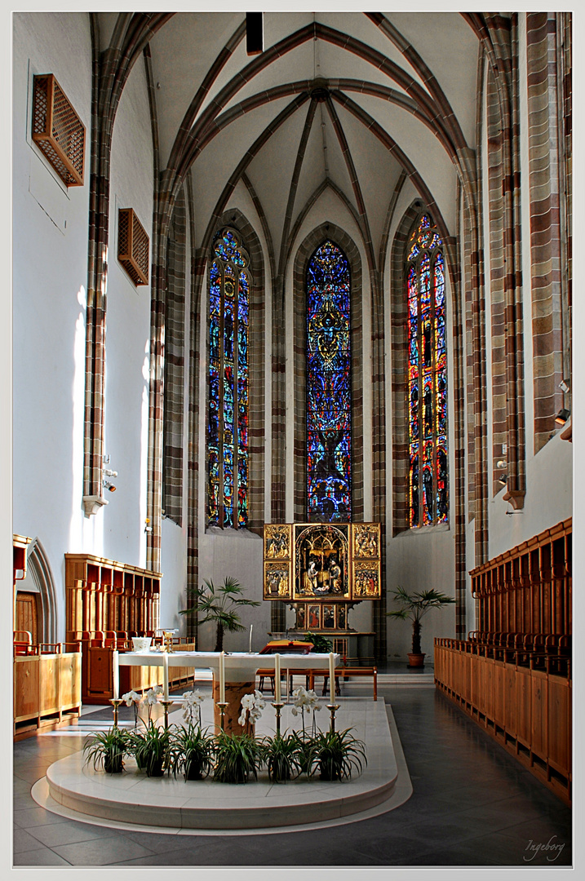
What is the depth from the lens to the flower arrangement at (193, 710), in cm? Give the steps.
Edges: (196, 690), (193, 726)
Physical span parallel to the image plane ≈ 28.9 cm
Span in pixels = sqrt((196 - 193)^2 + (726 - 690)^2) = 36 px
Focal length ≈ 900 px
Depth = focal length * physical span / span in pixels = 900 * 28.9 / 36 = 722.5 cm
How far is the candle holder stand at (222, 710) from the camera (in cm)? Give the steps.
Edges: (219, 702), (224, 731)
Physical span parallel to the image plane ≈ 24.0 cm
Span in pixels = sqrt((224 - 219)^2 + (731 - 702)^2) = 29 px
Depth = focal length * physical span / span in pixels = 900 * 24.0 / 29 = 744.8 cm
